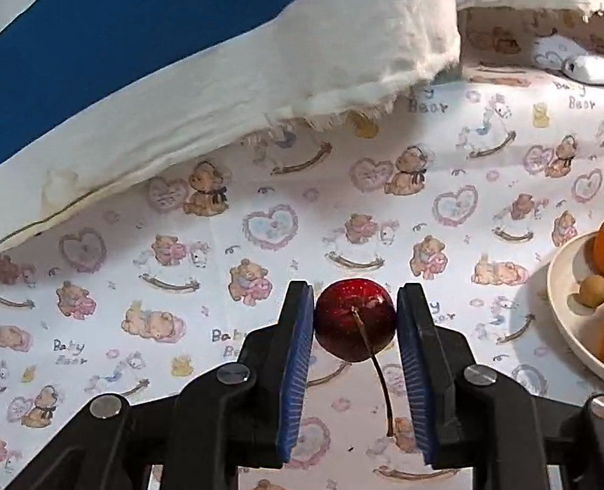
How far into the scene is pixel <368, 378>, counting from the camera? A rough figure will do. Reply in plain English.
Around 10 inches.
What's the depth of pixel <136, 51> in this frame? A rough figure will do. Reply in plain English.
Roughly 7 inches.
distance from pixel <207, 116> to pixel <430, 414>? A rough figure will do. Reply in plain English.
Somewhere around 7 inches.
